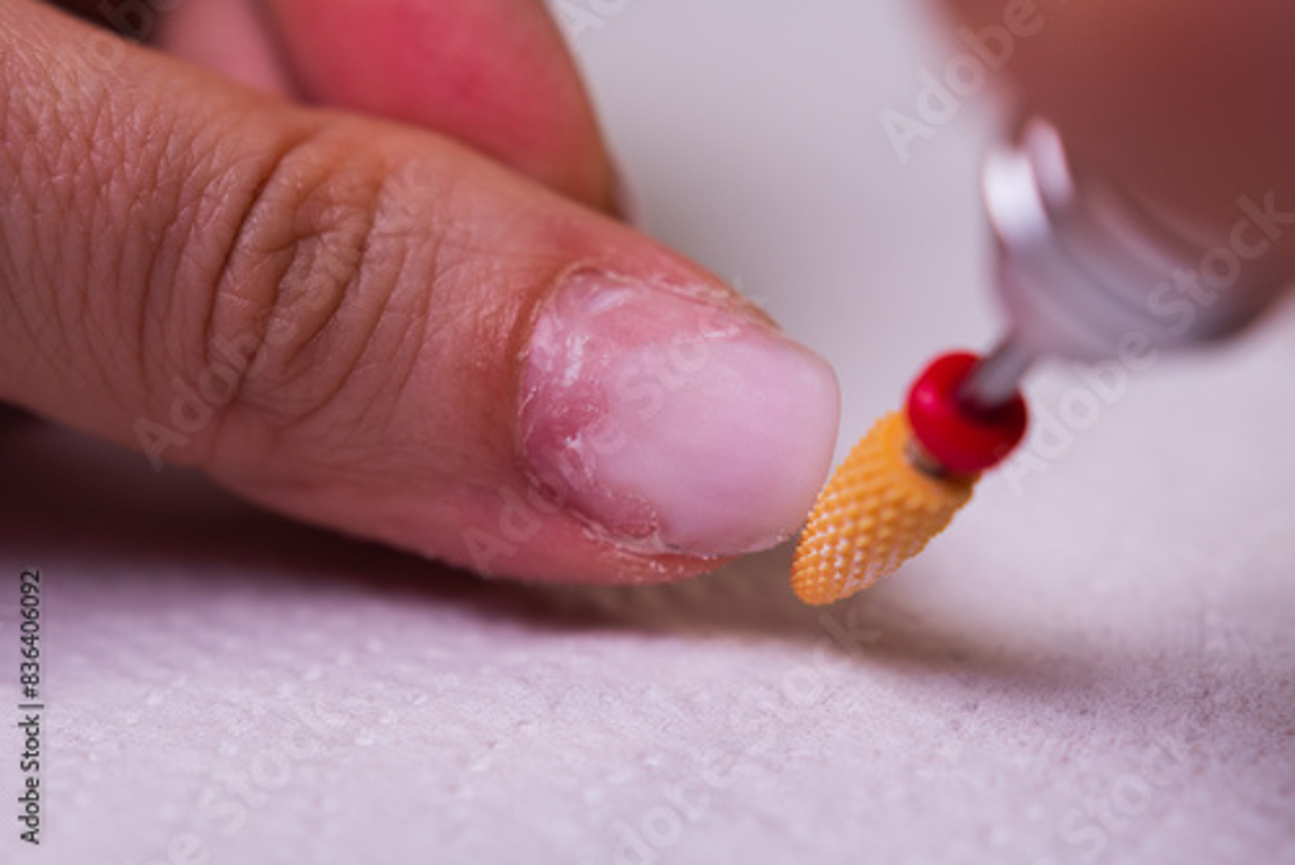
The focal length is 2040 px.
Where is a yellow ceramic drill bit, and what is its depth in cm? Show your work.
Pixel: (907, 480)
Edge pixels: (799, 596), (1016, 358)
Size in pixels = sqrt((1016 - 799)^2 + (596 - 358)^2) = 322 px
Physical size: about 1.5 cm
Distance = focal length * physical size / size in pixels = 2040 * 1.5 / 322 = 9.5 cm
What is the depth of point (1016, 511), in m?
0.123
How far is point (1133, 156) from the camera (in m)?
0.082
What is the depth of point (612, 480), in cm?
10.7
